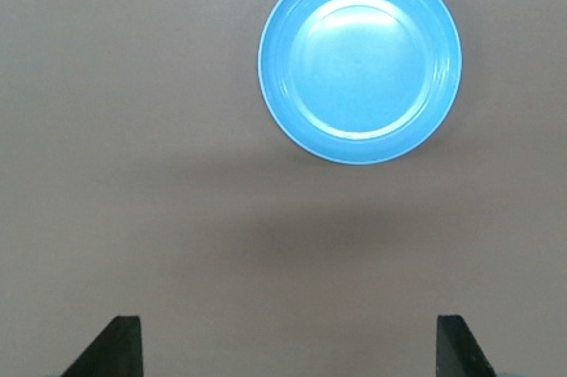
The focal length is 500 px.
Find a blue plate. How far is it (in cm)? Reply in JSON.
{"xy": [360, 61], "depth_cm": 50.7}
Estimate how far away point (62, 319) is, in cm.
56.0
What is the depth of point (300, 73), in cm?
50.7
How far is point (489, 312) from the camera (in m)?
0.562
